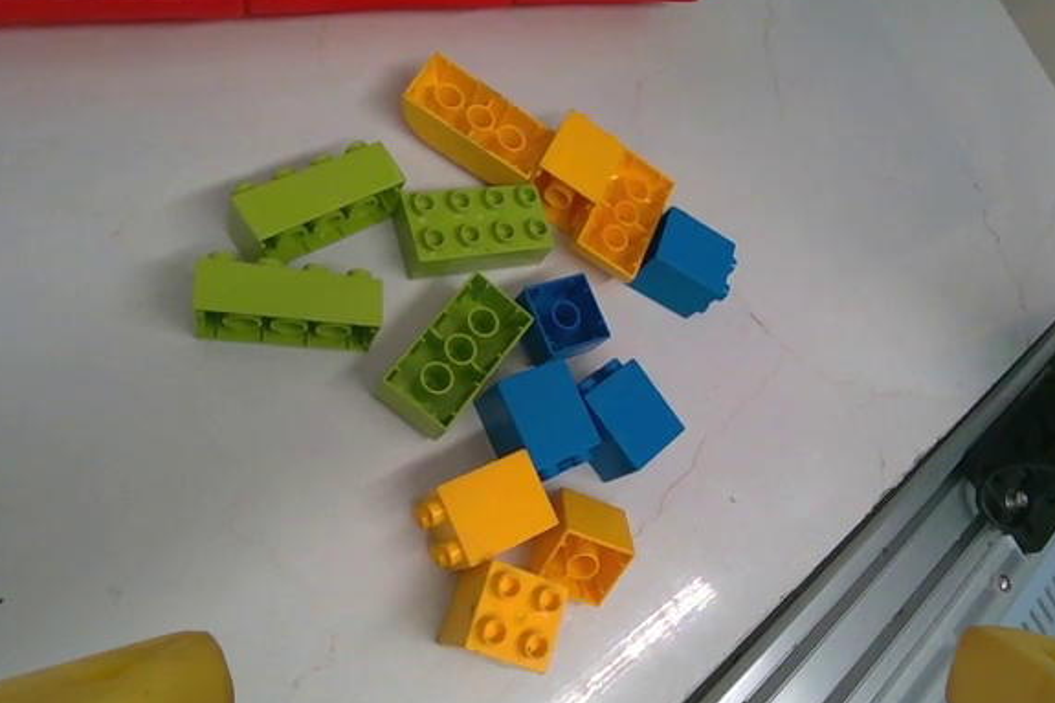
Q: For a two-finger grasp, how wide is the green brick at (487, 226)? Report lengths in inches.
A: 1.3 in
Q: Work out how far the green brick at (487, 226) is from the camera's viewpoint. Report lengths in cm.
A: 30.9 cm
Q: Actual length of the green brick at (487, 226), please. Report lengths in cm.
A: 6.4 cm
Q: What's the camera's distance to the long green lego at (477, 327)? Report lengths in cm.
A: 30.5 cm
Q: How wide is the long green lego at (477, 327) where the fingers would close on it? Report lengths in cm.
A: 3.1 cm
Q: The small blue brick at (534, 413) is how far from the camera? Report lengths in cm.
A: 28.3 cm
